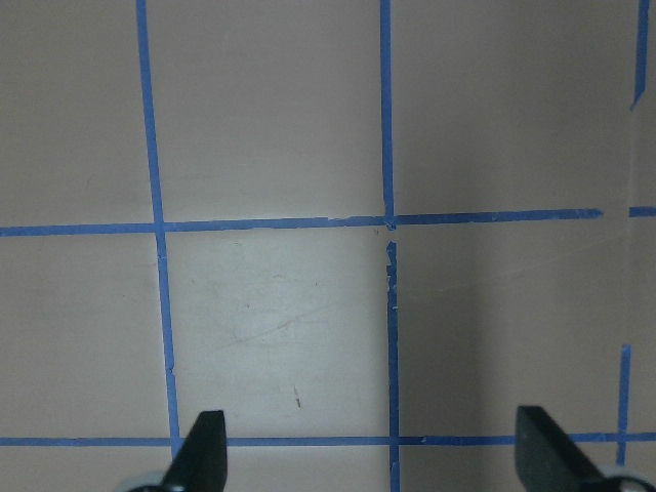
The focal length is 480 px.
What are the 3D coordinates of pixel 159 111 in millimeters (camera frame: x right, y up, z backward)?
(-176, 134, -478)

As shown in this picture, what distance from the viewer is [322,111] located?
0.47 meters

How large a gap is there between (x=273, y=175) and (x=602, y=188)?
12.92 inches

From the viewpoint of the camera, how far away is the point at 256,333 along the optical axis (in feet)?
1.69

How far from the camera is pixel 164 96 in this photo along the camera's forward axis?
0.47 metres

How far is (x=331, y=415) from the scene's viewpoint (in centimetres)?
52.7

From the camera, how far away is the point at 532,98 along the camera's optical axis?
463mm

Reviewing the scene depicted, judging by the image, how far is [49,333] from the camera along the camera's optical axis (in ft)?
1.72

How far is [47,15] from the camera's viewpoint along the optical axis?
0.46m

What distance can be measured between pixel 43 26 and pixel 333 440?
51.9 centimetres

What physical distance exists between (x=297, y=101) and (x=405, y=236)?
0.17 meters

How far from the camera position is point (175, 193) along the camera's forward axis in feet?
1.62

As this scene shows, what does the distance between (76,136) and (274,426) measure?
1.215 feet

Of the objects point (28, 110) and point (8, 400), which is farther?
point (8, 400)

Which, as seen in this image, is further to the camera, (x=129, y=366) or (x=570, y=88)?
(x=129, y=366)

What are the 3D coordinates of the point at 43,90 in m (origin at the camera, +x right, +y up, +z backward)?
(-0.293, 0.155, -0.478)

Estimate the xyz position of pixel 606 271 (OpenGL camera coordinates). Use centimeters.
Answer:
(27.6, -2.6, -48.9)

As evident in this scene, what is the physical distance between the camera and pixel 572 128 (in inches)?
18.34

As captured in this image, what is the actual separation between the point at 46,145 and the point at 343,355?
376 millimetres

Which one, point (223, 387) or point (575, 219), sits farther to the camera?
point (223, 387)

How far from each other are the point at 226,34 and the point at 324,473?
1.558ft
